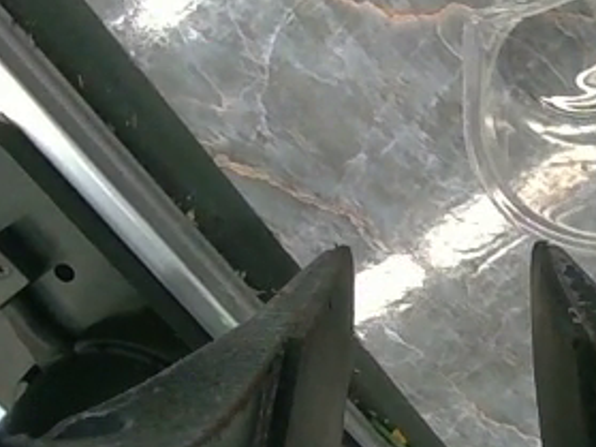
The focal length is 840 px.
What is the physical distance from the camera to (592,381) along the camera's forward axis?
0.279 ft

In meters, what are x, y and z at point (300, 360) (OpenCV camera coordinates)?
(0.001, 0.016, 0.099)

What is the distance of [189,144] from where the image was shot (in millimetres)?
254

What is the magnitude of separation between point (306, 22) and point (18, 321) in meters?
0.132

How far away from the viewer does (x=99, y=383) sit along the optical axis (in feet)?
0.848

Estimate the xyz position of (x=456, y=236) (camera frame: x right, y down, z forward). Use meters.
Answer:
(0.047, 0.004, 0.246)

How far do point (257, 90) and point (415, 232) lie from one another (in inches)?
2.42

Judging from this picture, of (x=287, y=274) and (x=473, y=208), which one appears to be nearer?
(x=473, y=208)

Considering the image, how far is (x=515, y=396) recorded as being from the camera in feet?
0.872

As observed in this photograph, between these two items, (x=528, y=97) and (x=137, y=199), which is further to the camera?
(x=137, y=199)

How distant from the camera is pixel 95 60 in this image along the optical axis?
0.821 feet

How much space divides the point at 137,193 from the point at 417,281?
89 mm

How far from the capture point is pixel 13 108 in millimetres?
261

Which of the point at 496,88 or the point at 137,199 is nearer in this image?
the point at 496,88

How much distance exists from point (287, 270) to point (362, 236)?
1.08 inches

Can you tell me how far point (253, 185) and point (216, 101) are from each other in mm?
27

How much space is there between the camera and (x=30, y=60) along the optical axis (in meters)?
0.257

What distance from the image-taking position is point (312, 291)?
0.122m

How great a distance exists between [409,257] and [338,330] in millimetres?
125

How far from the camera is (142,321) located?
10.71 inches

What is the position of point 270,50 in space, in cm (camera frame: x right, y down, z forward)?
(-0.7, -4.8, 23.5)
